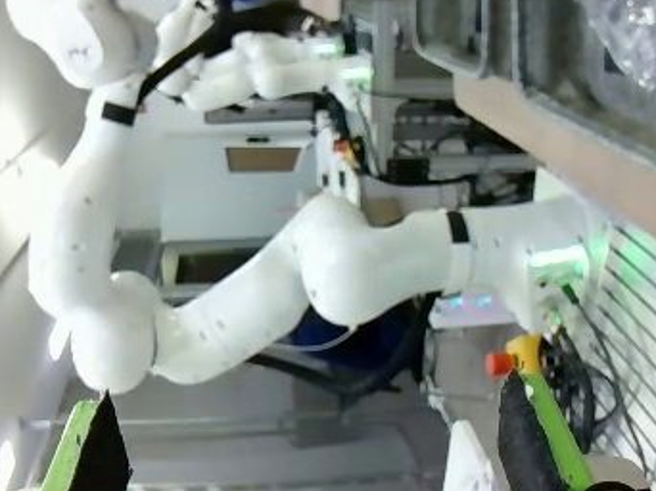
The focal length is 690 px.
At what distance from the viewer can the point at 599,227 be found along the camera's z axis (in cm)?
88.9

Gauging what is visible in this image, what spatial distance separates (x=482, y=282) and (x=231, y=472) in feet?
10.625

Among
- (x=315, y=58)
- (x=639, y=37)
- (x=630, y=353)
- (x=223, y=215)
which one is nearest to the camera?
(x=639, y=37)

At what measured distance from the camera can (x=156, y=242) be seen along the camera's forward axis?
524.1cm

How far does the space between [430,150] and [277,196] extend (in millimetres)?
2735

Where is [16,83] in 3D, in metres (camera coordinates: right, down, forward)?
(-1.705, -0.884, 3.538)

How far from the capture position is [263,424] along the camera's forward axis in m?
4.079

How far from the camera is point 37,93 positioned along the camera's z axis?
3.848 metres

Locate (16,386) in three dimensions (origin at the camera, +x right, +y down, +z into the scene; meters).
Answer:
(-1.606, 0.746, 3.368)

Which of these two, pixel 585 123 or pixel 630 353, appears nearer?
pixel 585 123

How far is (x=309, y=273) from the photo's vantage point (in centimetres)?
86.7

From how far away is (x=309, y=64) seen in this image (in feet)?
7.240

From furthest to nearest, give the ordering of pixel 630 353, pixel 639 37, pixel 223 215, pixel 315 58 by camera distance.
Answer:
pixel 223 215 > pixel 315 58 > pixel 630 353 > pixel 639 37

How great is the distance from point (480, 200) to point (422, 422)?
2020 mm

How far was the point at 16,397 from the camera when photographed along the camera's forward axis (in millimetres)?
3364

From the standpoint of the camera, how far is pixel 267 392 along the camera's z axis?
4236 mm

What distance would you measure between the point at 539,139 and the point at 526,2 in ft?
0.667

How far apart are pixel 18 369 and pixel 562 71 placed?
3.440m

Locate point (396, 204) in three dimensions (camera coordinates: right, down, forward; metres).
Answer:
(0.258, -0.154, 2.652)

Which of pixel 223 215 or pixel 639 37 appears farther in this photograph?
pixel 223 215

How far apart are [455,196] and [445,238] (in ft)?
5.940

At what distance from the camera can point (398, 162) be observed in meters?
2.501
